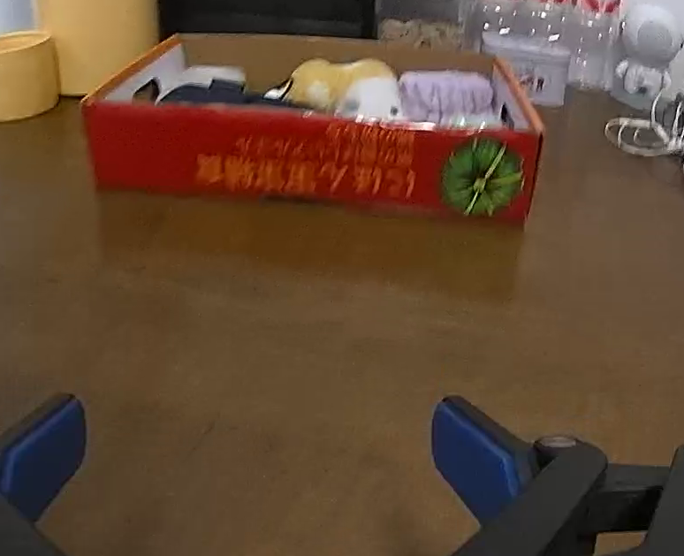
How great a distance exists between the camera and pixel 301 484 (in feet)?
0.867

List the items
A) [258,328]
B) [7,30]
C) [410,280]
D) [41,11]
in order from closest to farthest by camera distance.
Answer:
[258,328] → [410,280] → [41,11] → [7,30]

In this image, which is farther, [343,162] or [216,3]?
[216,3]

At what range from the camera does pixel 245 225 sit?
1.429 ft

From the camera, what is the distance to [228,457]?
0.273m

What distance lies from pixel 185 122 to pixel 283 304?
0.162 meters

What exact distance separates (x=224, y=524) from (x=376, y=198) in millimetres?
268

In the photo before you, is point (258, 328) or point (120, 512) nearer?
point (120, 512)

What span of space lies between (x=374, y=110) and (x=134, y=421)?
334 millimetres

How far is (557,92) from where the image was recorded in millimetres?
706

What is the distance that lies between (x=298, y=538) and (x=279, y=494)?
0.89 inches

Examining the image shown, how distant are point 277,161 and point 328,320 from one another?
5.53 inches

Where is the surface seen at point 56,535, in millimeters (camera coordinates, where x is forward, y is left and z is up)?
(229, 110, -103)

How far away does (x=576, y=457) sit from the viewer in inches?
3.56

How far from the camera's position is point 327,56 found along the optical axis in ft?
2.026

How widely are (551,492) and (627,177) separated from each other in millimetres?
538

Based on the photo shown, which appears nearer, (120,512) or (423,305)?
(120,512)

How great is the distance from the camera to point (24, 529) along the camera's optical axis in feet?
0.211

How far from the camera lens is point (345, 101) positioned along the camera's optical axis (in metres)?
0.535

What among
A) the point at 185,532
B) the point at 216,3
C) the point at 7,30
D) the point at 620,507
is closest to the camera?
the point at 620,507

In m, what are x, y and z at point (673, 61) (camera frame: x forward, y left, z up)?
(0.772, -0.454, 0.281)

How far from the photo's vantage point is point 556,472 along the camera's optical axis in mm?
86

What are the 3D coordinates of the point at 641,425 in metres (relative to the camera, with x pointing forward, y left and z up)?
(0.301, -0.151, -0.074)
